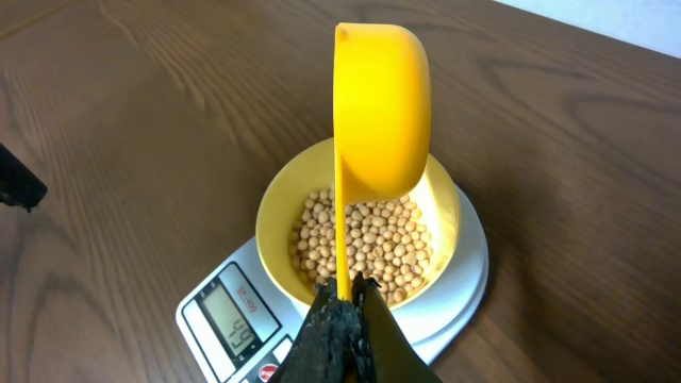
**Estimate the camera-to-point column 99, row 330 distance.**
11.0 inches

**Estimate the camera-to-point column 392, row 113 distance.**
3.8 inches

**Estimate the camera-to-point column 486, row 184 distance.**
11.3 inches

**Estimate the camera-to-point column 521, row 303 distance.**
9.2 inches

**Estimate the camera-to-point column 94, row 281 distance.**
12.0 inches

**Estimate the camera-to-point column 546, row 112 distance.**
12.4 inches

